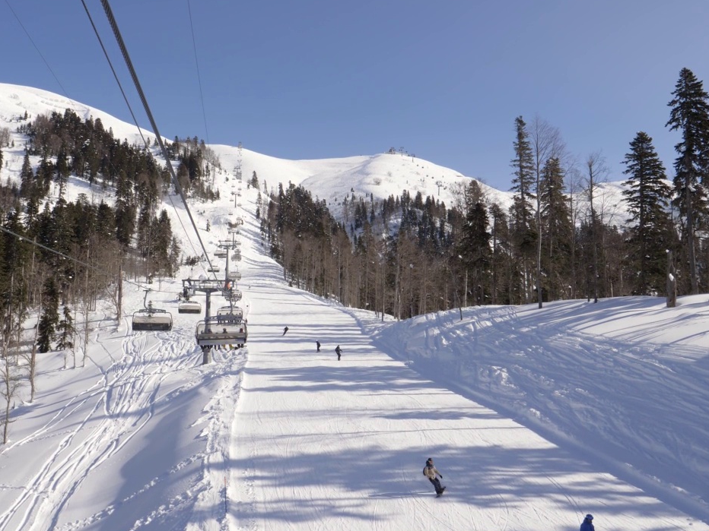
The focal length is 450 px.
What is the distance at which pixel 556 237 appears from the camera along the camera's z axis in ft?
135

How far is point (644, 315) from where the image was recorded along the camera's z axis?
983 inches

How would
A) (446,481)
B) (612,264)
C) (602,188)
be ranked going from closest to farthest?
(446,481) < (602,188) < (612,264)

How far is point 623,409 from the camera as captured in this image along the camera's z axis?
16744 mm

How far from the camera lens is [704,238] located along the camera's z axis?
4064 cm

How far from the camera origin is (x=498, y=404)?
19822 mm

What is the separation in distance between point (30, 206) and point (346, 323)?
59.7m

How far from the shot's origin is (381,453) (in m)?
14.9

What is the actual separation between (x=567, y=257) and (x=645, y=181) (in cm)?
1004

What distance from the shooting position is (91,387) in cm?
3053

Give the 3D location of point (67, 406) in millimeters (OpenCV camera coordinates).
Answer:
(-18970, 9349, 27910)

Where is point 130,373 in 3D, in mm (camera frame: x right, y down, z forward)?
(-16807, 8096, 32073)

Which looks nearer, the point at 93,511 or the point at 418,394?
the point at 93,511

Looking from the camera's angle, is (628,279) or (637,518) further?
(628,279)

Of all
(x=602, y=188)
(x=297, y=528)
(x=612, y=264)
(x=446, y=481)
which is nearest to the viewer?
(x=297, y=528)

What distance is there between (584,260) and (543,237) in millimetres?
3718

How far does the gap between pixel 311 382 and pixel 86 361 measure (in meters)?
24.5

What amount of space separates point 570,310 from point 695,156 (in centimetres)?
1360

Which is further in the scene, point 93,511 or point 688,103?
point 688,103

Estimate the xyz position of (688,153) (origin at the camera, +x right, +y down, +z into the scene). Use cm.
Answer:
(2228, -759, 3225)

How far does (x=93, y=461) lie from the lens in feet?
60.2

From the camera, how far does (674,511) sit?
1174 centimetres

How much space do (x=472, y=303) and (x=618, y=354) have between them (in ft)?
151
